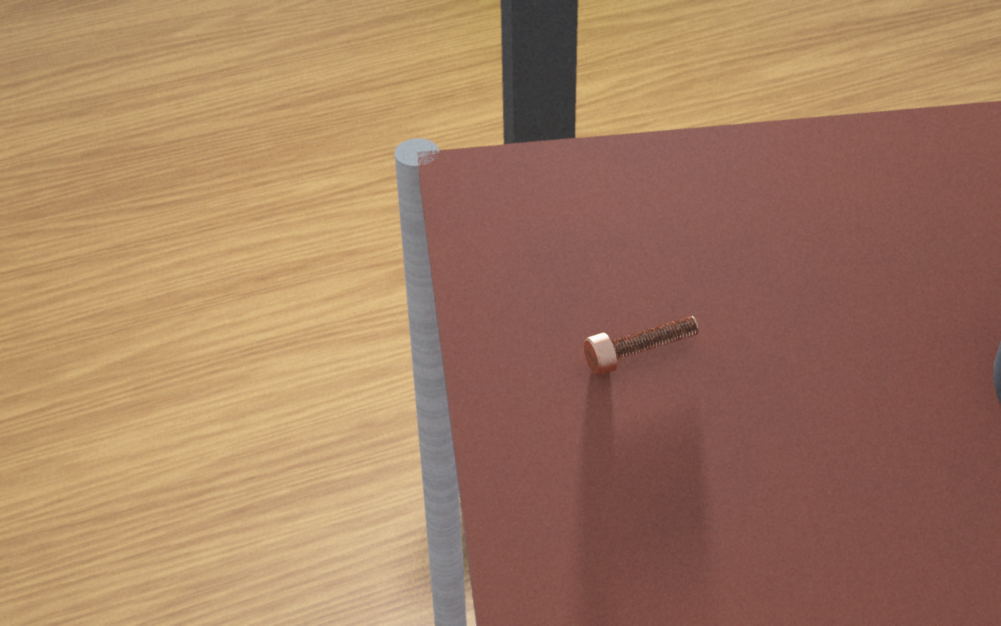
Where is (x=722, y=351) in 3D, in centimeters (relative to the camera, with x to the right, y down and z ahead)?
(5.4, 0.9, 36.0)

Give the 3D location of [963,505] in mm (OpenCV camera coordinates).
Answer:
(101, 42, 324)

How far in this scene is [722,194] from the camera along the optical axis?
1.323 feet

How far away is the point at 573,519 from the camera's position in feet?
1.06

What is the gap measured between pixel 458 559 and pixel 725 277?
8.13 inches

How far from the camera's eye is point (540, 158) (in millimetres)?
416

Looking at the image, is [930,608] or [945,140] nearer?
[930,608]

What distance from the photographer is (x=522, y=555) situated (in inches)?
12.45

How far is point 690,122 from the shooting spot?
274.2 cm

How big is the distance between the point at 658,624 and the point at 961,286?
5.18 inches

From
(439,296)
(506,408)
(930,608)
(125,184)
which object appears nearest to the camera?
(930,608)

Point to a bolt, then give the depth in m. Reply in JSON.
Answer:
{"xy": [634, 343], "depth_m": 0.353}

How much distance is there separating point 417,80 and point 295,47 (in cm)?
27.8

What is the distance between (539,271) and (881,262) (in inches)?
3.48

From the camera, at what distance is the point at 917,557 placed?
0.31 metres

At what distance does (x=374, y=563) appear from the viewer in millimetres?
2026

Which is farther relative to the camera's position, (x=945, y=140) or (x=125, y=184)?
(x=125, y=184)

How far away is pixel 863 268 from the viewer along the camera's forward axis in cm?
38.1
